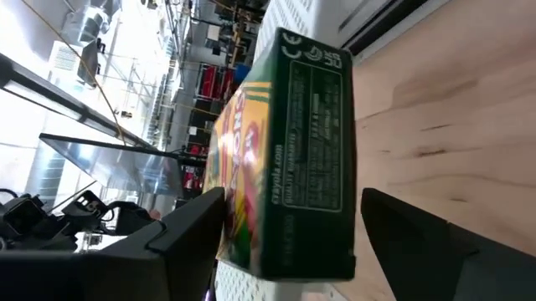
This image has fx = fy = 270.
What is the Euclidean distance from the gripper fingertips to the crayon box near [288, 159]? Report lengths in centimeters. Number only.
3.3
